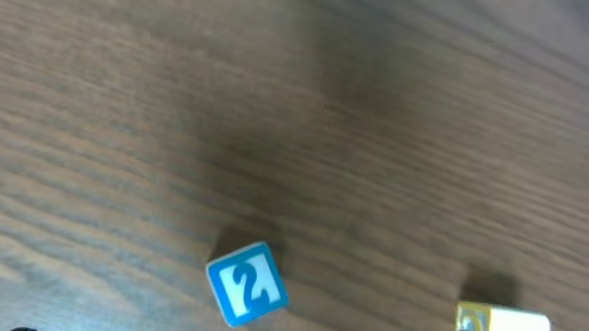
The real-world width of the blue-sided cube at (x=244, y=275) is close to 0.030 m.
